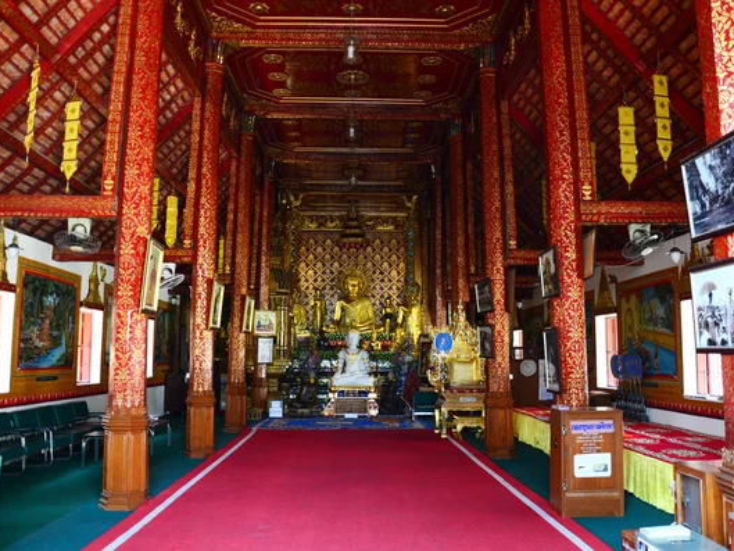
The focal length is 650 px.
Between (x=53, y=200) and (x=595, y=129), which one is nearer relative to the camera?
(x=53, y=200)

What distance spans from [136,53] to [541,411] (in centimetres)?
822

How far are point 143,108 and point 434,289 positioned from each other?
1154cm

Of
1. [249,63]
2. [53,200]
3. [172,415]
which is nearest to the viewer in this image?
[53,200]

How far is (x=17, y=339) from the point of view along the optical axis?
971cm

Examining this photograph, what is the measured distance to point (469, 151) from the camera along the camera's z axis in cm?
1302

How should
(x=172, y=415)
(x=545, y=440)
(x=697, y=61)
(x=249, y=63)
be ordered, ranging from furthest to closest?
(x=172, y=415)
(x=249, y=63)
(x=545, y=440)
(x=697, y=61)

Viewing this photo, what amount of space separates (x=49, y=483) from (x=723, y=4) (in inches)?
304

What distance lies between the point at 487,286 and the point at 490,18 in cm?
421

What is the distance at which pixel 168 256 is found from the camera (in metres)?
9.46

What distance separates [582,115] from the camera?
693cm

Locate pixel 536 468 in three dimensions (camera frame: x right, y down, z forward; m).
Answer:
(2.17, 2.47, 8.30)

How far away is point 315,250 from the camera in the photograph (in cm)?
2055

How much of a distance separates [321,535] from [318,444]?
5203 mm

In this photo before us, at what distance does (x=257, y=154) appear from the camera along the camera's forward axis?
16127 millimetres

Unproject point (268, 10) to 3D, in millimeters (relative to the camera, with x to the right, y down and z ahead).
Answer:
(-1520, -4093, 10058)

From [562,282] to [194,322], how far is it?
548cm

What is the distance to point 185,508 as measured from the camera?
6087 mm

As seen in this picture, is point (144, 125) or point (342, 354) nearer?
point (144, 125)

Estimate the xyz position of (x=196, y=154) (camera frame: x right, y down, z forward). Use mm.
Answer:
(-2598, -1838, 9930)

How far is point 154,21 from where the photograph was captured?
23.2 ft

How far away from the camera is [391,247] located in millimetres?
20617
